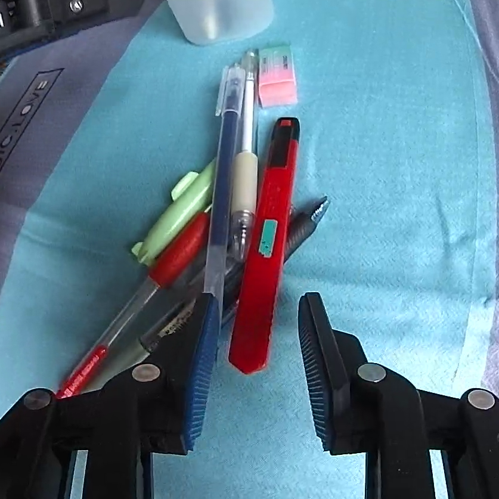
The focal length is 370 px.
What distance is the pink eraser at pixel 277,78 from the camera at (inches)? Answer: 7.4in
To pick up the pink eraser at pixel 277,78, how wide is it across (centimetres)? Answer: 2.0cm
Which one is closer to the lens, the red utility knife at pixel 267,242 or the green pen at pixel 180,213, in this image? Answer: The red utility knife
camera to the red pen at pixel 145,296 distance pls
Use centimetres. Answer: 15.3cm
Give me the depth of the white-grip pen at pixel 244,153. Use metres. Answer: 0.164m
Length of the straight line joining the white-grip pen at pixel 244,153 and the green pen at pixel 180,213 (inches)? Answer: 1.5in
